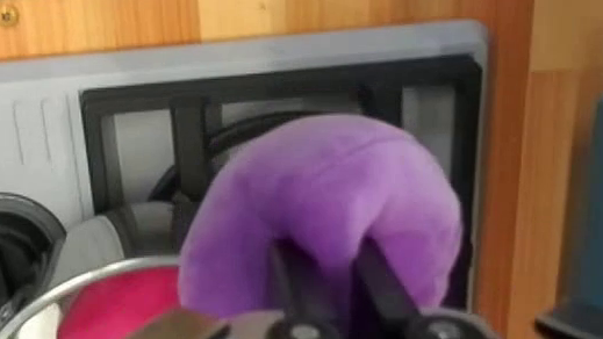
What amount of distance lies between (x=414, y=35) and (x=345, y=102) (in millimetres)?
33

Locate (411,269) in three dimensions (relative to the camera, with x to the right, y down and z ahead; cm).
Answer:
(2.1, 2.0, 16.8)

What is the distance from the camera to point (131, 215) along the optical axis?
0.911 feet

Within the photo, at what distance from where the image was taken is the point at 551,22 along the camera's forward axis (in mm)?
317

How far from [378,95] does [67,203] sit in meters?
0.114

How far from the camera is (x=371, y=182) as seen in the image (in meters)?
0.163

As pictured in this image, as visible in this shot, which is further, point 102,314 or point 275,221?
point 102,314

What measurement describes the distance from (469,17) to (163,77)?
11.0cm

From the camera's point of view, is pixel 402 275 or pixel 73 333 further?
pixel 73 333

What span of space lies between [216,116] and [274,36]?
0.038 m

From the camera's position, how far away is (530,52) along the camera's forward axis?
0.320 metres

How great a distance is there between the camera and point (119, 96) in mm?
281

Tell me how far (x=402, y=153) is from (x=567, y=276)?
0.641 feet

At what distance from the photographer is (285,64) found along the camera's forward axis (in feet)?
0.968

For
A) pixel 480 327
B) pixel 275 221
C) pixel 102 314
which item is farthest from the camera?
pixel 102 314

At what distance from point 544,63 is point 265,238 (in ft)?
0.617

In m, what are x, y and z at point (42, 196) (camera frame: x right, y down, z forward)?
(-0.092, 0.010, 0.294)

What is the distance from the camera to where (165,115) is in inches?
11.35

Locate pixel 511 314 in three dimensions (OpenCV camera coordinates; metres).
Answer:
(0.085, 0.059, 0.358)

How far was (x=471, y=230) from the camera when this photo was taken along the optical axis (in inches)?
12.89

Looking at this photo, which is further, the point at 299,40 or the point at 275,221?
the point at 299,40

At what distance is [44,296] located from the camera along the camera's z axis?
0.227m

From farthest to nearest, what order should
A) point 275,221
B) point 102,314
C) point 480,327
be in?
point 102,314 → point 275,221 → point 480,327
